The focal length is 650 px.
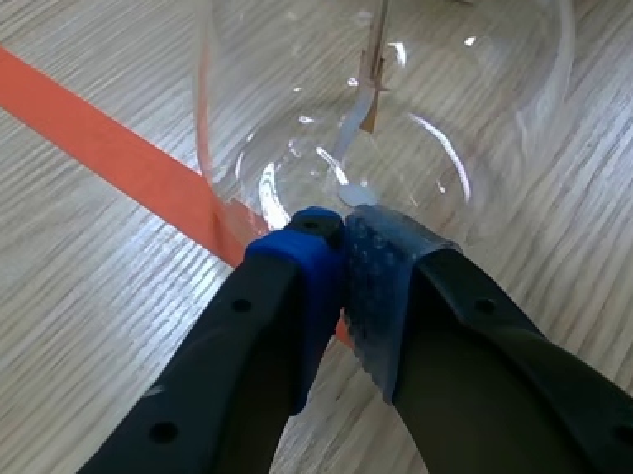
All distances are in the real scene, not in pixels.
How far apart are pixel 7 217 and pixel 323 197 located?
0.320 ft

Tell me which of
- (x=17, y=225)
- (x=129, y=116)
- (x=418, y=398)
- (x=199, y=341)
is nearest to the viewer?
(x=199, y=341)

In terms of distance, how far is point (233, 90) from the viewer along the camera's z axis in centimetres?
22.5

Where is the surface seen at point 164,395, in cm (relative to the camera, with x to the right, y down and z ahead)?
(-1.7, 1.8, 7.4)

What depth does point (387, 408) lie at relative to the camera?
170 mm

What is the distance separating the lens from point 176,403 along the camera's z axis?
7.2 cm

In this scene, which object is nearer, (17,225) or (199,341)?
(199,341)

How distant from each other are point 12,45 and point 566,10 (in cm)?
21.9

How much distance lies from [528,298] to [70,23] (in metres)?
0.194

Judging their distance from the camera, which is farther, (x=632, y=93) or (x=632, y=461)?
(x=632, y=93)

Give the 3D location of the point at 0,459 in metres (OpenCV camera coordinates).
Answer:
(-0.078, 0.055, 0.159)

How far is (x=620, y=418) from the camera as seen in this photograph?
2.77 inches

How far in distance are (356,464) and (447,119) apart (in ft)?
0.398

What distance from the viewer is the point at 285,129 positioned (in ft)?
0.710

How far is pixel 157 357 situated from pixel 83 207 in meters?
0.057

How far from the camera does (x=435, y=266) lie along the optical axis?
100 millimetres

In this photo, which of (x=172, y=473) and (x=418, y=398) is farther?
(x=418, y=398)

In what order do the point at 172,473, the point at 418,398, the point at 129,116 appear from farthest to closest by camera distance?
the point at 129,116, the point at 418,398, the point at 172,473

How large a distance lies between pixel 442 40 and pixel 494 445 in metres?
0.195

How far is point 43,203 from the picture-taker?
20.0 centimetres

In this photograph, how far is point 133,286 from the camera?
18.6cm

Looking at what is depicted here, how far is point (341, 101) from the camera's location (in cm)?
22.4

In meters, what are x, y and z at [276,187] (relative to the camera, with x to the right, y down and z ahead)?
(-0.012, -0.015, 0.200)
